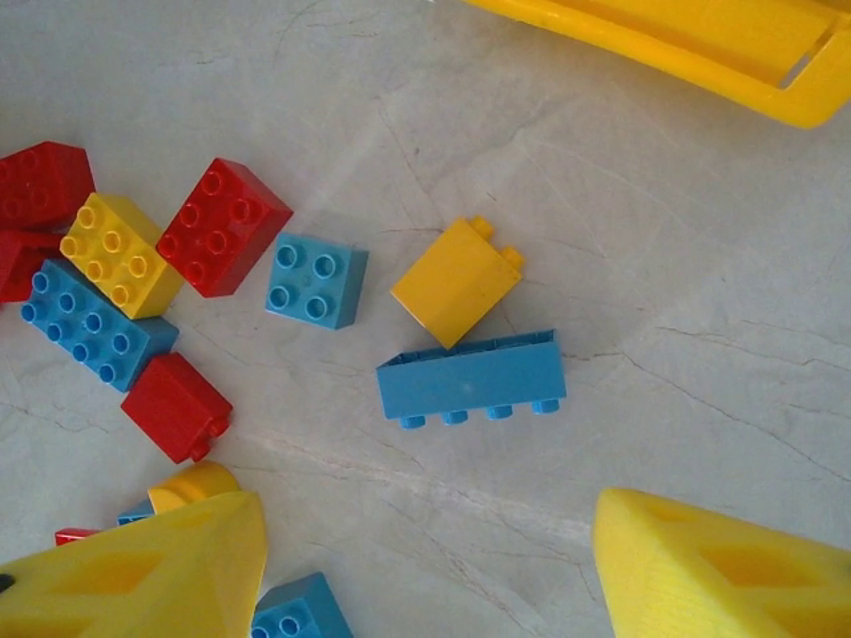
To reach the yellow-orange plastic brick @ (462, 275), the hand has to go right.
To be level with the blue plastic studded brick @ (67, 306), the gripper must still advance 5.5 inches.
The along-axis distance from the fingertips to the yellow-orange plastic brick @ (462, 275) works out to 4.3 inches.
The off-center distance of the blue plastic studded brick @ (67, 306) from the gripper centerline is 6.2 inches to the left.
